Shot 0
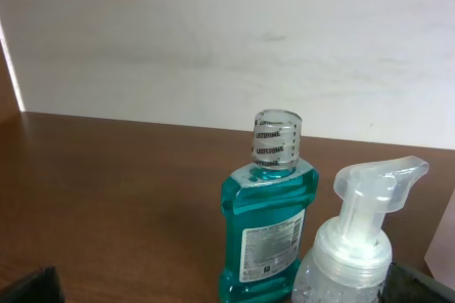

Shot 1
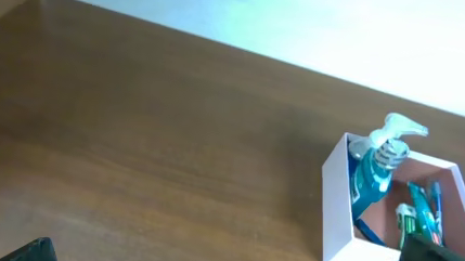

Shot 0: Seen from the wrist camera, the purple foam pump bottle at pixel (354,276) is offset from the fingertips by 6.7 cm right.
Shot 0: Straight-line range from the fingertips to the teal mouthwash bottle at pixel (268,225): 15.0 cm.
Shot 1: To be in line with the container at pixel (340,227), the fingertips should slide 14.6 cm right.
